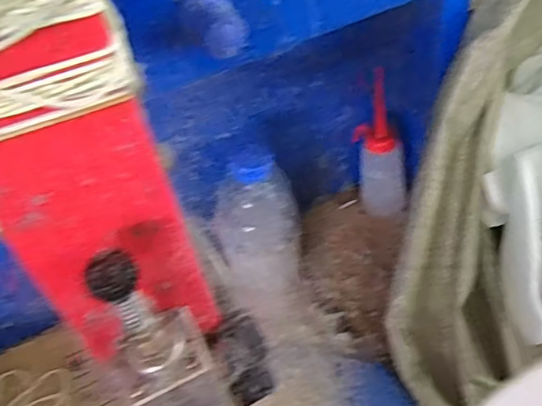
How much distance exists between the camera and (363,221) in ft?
2.240

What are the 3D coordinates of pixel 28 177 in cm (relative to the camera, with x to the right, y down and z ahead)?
(-7.7, -0.8, 18.0)

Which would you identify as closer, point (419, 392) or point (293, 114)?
point (419, 392)

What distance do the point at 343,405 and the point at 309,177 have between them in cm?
27.4

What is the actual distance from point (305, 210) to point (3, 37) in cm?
57.4

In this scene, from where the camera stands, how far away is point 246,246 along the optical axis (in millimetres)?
574

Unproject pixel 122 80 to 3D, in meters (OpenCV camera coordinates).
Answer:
(-0.045, -0.037, 0.172)

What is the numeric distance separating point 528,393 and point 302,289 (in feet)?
1.162

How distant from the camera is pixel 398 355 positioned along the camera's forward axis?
484mm

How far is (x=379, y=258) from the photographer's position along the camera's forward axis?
0.651m

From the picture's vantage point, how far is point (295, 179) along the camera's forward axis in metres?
0.682

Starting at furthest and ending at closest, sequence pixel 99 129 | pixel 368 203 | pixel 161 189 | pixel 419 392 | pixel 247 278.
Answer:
pixel 368 203
pixel 247 278
pixel 419 392
pixel 161 189
pixel 99 129

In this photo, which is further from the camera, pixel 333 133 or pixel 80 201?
pixel 333 133

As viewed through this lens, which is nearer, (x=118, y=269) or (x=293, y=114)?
(x=118, y=269)

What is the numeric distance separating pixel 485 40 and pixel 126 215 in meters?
0.365

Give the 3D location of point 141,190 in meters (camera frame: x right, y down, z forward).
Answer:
(-0.047, -0.004, 0.203)

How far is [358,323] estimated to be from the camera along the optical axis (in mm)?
590

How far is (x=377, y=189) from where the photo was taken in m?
0.676

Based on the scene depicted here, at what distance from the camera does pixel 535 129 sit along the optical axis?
1.932 feet

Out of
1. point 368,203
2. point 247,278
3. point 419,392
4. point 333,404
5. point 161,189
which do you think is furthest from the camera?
point 368,203

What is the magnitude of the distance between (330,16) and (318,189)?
0.300 meters

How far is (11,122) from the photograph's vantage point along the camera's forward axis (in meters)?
0.166

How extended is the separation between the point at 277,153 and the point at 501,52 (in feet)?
0.874
